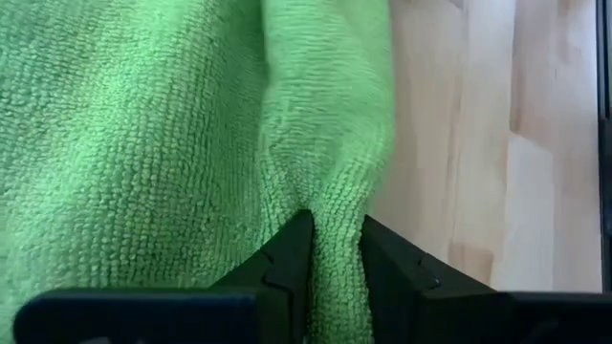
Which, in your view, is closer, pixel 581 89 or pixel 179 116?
pixel 179 116

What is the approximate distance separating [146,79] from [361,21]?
8.3 cm

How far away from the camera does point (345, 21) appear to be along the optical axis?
0.384 feet

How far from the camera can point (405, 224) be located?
0.426 ft

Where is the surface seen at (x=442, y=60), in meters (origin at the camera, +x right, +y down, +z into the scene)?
(0.067, -0.057, 0.153)

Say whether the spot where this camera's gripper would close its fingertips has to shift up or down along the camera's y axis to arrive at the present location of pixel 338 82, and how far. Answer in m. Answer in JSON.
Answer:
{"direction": "up", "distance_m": 0.052}

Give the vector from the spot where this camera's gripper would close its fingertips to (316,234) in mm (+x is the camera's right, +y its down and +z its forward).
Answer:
(-8, -1, -16)

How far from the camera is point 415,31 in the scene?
0.486 ft

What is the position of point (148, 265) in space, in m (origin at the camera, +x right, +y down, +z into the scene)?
(-0.045, 0.025, 0.086)

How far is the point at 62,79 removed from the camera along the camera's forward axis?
8.7 cm

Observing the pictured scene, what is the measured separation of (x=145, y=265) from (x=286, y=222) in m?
0.041

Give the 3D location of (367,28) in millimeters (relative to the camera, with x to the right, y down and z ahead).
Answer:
(24, -59, 124)

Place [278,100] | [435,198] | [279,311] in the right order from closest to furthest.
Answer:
[279,311] < [278,100] < [435,198]

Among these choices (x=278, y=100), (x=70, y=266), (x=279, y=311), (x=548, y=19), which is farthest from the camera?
(x=548, y=19)

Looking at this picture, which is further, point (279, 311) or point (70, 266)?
point (70, 266)

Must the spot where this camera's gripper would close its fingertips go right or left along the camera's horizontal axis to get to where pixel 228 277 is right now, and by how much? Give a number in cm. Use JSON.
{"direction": "left", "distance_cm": 2.6}

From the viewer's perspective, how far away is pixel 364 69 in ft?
0.379

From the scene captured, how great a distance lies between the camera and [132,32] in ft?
0.310

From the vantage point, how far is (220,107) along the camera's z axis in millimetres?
101

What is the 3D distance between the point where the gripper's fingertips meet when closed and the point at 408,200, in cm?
4.1

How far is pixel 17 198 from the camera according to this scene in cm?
7.8

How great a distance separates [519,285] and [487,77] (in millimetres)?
111

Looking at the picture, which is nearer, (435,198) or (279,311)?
(279,311)

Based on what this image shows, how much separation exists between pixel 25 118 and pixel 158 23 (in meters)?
0.045

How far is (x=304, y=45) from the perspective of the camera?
110 millimetres

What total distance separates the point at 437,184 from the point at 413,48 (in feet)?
0.215

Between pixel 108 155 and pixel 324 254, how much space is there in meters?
0.066
